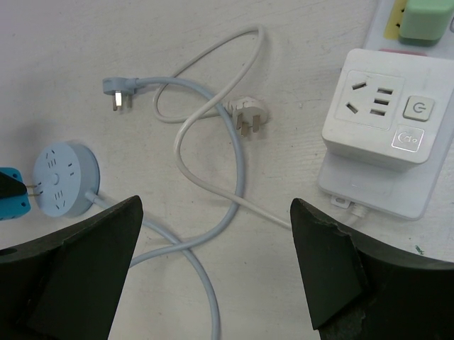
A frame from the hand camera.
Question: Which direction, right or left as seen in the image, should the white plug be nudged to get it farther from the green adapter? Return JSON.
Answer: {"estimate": "left"}

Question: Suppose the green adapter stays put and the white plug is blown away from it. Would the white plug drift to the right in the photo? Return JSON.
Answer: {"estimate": "no"}

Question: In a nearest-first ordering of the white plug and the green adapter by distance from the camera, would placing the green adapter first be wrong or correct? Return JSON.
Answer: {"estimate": "correct"}

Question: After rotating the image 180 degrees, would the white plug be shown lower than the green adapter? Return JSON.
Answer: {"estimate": "no"}

